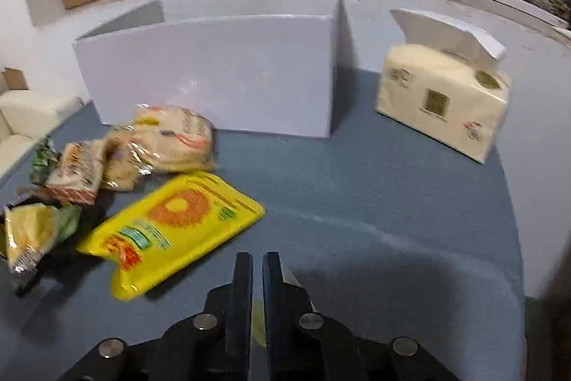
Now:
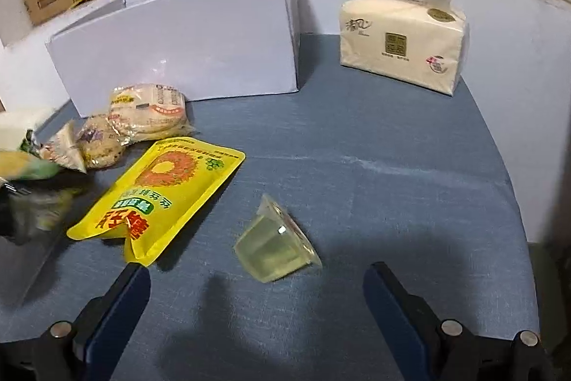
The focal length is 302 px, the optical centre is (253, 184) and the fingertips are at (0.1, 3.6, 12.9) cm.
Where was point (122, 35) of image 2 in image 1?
[154, 50]
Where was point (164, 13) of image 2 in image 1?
[201, 36]
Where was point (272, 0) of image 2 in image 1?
[316, 42]
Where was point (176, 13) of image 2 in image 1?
[215, 40]
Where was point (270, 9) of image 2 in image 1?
[312, 51]
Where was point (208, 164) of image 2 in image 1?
[221, 212]
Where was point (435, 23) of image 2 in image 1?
[480, 89]
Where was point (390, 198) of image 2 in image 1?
[400, 275]
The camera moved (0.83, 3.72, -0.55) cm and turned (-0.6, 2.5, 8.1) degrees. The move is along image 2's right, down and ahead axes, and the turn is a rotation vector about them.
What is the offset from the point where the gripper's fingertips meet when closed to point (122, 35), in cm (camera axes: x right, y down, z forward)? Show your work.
In image 1: (154, 50)
Lens distortion: too large to triangulate
Depth by eye ~ 26.0 cm
Right of the camera ~ -13.4 cm
Down from the camera ~ -15.2 cm
Offset = (right, down, depth) - fingertips = (-13.4, -15.2, 26.0) - (0.1, 3.6, 12.9) = (-13.5, -18.8, 13.1) cm
Is that point where the fingertips would close? no
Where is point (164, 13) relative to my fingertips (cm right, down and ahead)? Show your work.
In image 1: (201, 36)
Lens distortion: too large to triangulate
Depth by eye ~ 24.2 cm
Right of the camera ~ -8.3 cm
Down from the camera ~ -16.0 cm
Offset = (right, down, depth) - fingertips = (-8.3, -16.0, 24.2) - (0.1, 3.6, 12.9) = (-8.4, -19.6, 11.3) cm
Is that point where the fingertips would close? no
